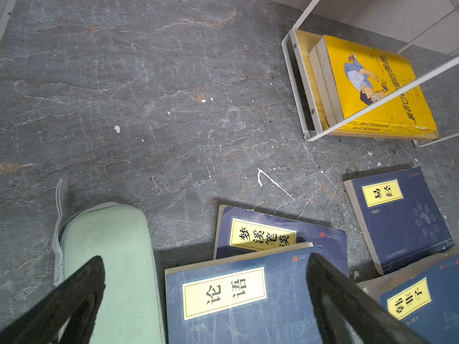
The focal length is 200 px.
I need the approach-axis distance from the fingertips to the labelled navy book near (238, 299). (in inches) ~2.5 in
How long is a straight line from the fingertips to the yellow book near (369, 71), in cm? ~42.3 cm
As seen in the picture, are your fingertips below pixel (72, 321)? No
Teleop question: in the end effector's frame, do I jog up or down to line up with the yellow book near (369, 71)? Up
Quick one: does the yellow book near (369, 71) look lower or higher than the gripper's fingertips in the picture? Higher
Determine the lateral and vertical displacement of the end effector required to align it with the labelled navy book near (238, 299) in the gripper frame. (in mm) Right 35 mm / down 136 mm
